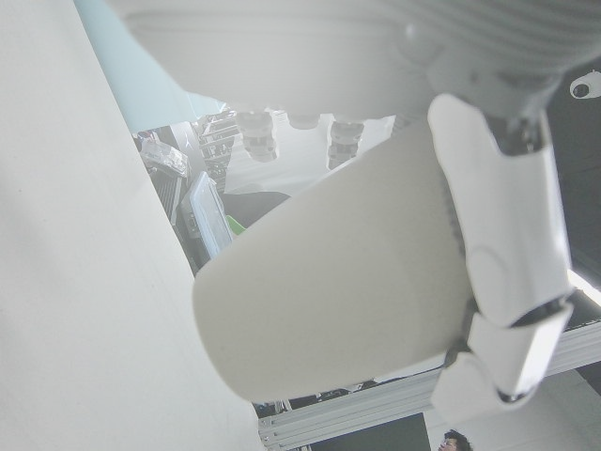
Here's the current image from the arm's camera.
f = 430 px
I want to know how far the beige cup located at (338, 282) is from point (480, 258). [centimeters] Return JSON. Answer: {"estimate_cm": 3.9}
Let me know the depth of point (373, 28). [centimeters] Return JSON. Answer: {"estimate_cm": 7.0}
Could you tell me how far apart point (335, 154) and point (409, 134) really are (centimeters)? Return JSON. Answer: {"estimate_cm": 8.4}
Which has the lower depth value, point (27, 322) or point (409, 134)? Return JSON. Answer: {"estimate": "point (409, 134)"}
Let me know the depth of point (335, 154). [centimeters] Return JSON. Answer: {"estimate_cm": 19.6}
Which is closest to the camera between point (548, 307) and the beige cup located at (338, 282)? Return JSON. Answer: {"estimate": "point (548, 307)"}
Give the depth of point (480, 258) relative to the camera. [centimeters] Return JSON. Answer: {"estimate_cm": 8.1}
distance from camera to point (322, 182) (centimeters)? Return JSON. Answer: {"estimate_cm": 12.1}
